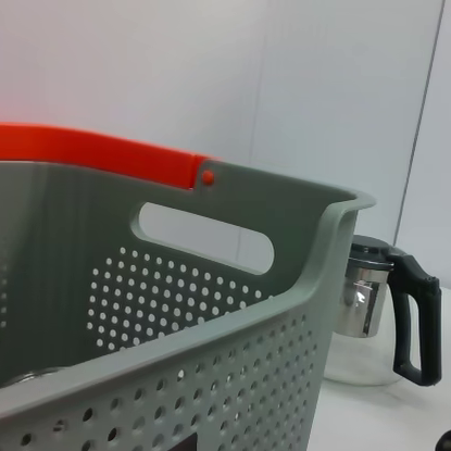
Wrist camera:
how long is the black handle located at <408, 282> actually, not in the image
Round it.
About 0.11 m.

